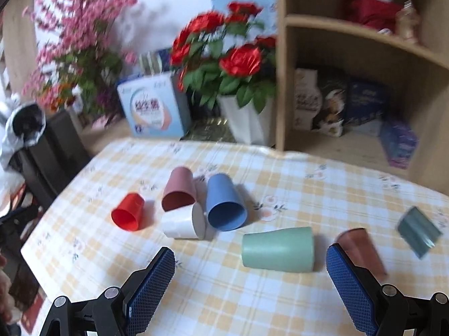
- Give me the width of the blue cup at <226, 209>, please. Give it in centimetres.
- Roughly 6 centimetres
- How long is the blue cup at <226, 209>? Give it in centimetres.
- Roughly 11 centimetres
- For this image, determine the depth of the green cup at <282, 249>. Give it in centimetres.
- Roughly 29 centimetres
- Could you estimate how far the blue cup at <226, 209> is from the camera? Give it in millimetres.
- Roughly 399 millimetres
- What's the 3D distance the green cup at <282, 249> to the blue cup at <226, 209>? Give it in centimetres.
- Roughly 15 centimetres
